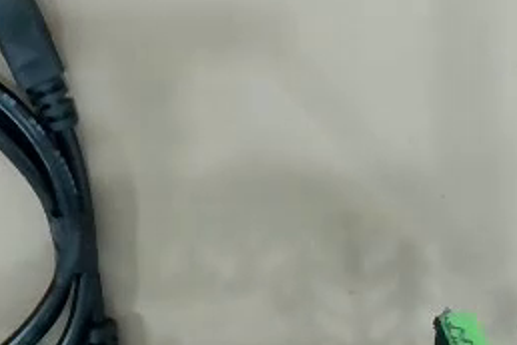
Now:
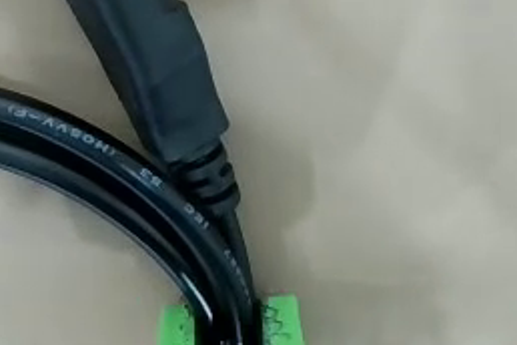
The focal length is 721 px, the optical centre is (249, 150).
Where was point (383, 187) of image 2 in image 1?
[240, 122]
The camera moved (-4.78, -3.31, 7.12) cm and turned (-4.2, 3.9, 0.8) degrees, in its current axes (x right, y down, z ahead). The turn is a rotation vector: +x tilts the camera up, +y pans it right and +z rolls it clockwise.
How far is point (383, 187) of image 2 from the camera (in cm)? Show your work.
Match in image 1: (240, 122)
Lens distortion: small
Without the rotation = (240, 122) rotated by (4.2, -3.9, -0.8) degrees = (190, 69)
Parallax in x = 190 − 383 = -193 px
Pixels from centre = 190 − 249 = -59 px
Depth = (focal length × move right − pixels from centre × move ahead) / parallax = (721 × (-4.78) − (-59) × 7.12) / (-193) = (-3446.38 − (-420.08)) / (-193) = -3026.3 / (-193) = 15.7 cm
